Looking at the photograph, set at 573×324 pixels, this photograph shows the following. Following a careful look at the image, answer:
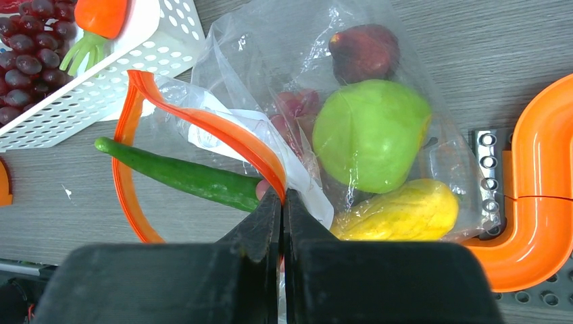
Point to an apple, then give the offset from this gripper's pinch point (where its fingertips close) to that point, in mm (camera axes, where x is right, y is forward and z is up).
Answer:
(370,135), offset (51, 22, 33)

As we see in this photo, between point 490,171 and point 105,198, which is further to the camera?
point 105,198

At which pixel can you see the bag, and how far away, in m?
(271, 46), 0.260 m

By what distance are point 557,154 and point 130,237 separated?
0.401 metres

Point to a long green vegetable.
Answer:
[182, 175]

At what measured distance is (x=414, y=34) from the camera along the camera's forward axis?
23.0 cm

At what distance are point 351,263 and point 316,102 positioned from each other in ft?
0.664

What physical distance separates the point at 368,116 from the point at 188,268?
155 mm

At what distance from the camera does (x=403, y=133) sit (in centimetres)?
17.1

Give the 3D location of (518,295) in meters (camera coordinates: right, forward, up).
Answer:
(0.164, 0.205, -0.095)

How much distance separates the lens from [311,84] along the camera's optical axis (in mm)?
240

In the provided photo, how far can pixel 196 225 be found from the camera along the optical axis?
311 mm

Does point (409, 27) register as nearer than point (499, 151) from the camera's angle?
No

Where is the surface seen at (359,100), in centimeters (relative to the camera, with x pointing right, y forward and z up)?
(4.2, 17.4, 3.7)

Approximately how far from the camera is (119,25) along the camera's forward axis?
31.3 cm

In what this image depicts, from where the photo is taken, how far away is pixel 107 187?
13.89 inches

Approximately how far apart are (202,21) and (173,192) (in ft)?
0.593

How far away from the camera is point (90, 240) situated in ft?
1.214

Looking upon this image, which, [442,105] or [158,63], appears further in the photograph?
[158,63]

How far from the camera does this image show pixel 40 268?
1.318ft
